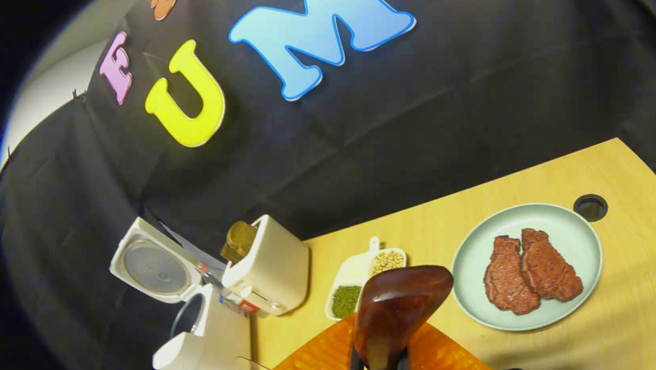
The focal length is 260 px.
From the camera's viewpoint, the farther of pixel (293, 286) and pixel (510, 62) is pixel (293, 286).
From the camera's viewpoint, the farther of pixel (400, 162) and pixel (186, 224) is pixel (186, 224).
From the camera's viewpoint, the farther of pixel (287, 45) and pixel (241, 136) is pixel (241, 136).
